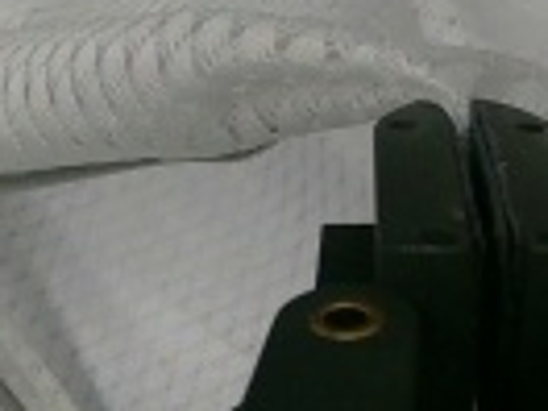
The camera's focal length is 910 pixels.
- 11 cm — is the point at (x=280, y=263) closer than that to the camera?
- No
- Along the viewing direction, how far away is the point at (x=251, y=47)? Roughly is fine. Reply in plain English.
- About 16 cm.
- Estimate the camera's range to the point at (x=429, y=338). Roughly is fine. Reply in plain English.
- Its depth is about 8 cm.
